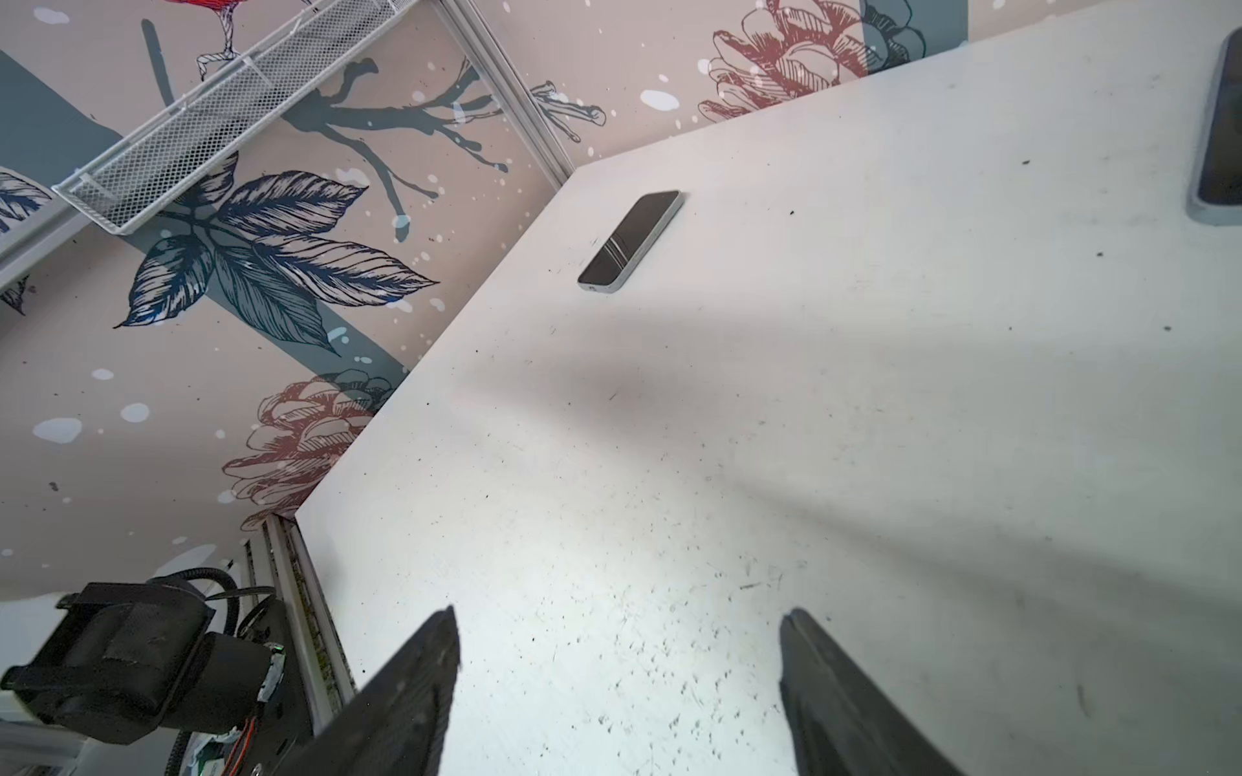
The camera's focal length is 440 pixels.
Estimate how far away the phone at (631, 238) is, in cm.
53.9
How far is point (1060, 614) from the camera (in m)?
0.165
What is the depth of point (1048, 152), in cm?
28.7
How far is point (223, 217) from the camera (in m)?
0.566
